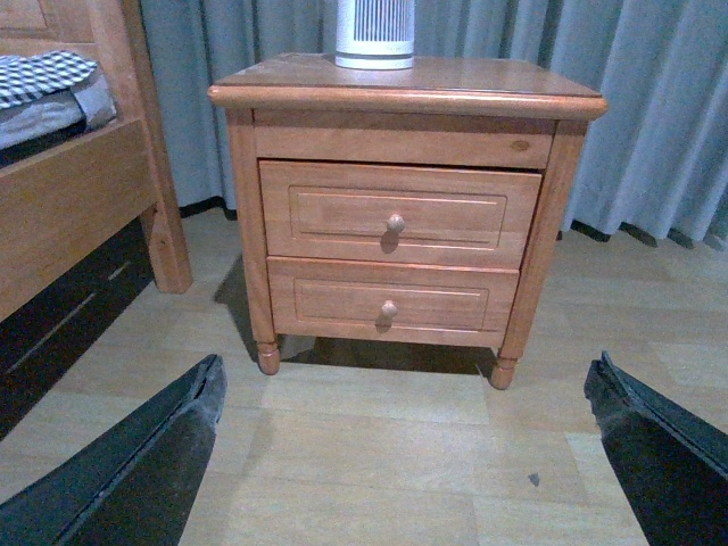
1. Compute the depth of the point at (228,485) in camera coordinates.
61.2 centimeters.
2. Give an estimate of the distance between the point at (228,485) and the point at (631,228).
127.4 centimeters.
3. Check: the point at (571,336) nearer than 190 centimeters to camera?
Yep.
